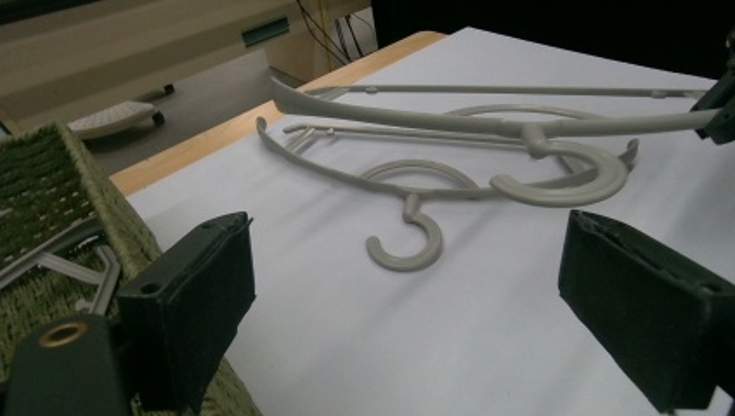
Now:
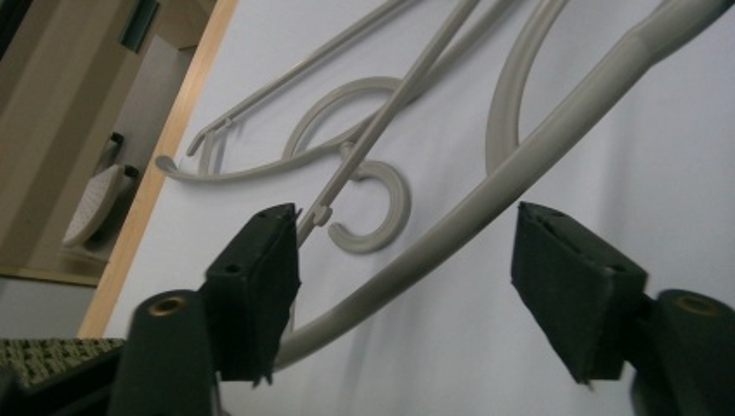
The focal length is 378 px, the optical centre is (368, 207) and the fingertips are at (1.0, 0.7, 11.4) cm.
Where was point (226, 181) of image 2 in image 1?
[302, 164]
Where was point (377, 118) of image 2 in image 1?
[443, 193]
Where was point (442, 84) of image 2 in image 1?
[490, 202]
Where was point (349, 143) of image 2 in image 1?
[416, 196]
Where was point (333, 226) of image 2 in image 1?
[372, 237]
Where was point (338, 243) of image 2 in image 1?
[370, 250]
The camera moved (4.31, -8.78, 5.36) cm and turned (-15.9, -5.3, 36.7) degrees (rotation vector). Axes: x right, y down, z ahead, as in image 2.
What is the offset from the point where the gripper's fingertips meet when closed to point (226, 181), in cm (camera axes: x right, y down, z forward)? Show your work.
Match in image 1: (302, 164)
Lens distortion: small
Without the rotation = (302, 164) rotated by (15.9, 5.3, -36.7) degrees = (286, 101)
Parallax in y = 101 - 181 = -80 px
Pixels from centre = 101 - 207 = -106 px
Depth = (focal length * move down - pixels from centre * move ahead) / parallax = (378 * (-8.78) - (-106) * 5.36) / (-80) = (-3318.84 - (-568.16)) / (-80) = -2750.68 / (-80) = 34.4 cm
Right of the camera = (x - centre x) * depth / focal length = (226 - 368) * 34.4 / 378 = -12.9 cm
Down from the camera = (y - centre y) * depth / focal length = (181 - 207) * 34.4 / 378 = -2.4 cm
Offset = (right, down, depth) - fingertips = (-12.9, -2.4, 34.4) - (1.0, 0.7, 11.4) = (-13.9, -3.1, 23.0) cm
If I closed now, would that point be between the fingertips? no
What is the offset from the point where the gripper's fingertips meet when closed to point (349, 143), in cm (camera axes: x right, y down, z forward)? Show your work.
Match in image 1: (416, 196)
Lens distortion: small
Without the rotation = (416, 196) rotated by (15.9, 5.3, -36.7) degrees = (402, 53)
Parallax in y = 53 - 143 = -90 px
Pixels from centre = 53 - 207 = -154 px
Depth = (focal length * move down - pixels from centre * move ahead) / parallax = (378 * (-8.78) - (-154) * 5.36) / (-90) = (-3318.84 - (-825.44)) / (-90) = -2493.4 / (-90) = 27.7 cm
Right of the camera = (x - centre x) * depth / focal length = (349 - 368) * 27.7 / 378 = -1.4 cm
Down from the camera = (y - centre y) * depth / focal length = (143 - 207) * 27.7 / 378 = -4.7 cm
Offset = (right, down, depth) - fingertips = (-1.4, -4.7, 27.7) - (1.0, 0.7, 11.4) = (-2.4, -5.4, 16.3) cm
If I closed now, would that point be between the fingertips? no
